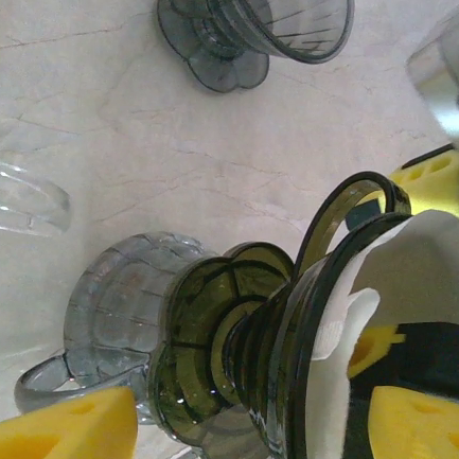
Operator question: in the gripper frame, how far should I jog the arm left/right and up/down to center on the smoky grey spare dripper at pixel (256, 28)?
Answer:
right by 0.3 centimeters; up by 8.2 centimeters
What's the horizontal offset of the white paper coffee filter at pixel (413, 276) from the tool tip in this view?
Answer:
right by 5.2 centimeters
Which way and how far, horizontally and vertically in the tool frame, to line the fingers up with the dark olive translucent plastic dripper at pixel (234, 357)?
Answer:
left by 0.6 centimeters; down by 2.9 centimeters
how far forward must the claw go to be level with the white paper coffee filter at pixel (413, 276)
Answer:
roughly 4.7 centimeters
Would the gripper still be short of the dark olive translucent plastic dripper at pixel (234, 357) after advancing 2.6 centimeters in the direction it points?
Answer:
yes
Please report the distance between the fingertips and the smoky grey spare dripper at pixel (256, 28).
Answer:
roughly 19.4 centimeters
